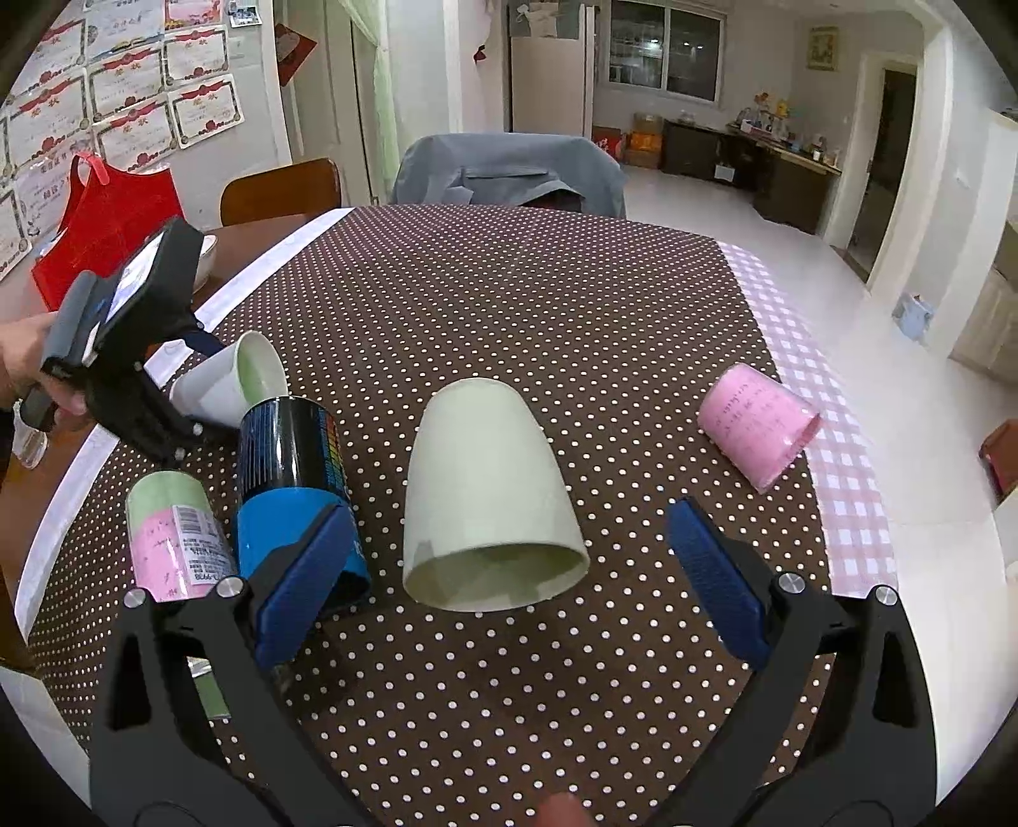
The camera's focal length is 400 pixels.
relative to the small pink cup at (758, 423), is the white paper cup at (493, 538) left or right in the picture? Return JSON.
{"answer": "left"}
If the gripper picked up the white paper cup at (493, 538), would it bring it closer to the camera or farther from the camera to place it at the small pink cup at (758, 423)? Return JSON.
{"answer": "farther"}
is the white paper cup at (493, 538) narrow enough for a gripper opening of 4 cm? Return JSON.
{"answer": false}
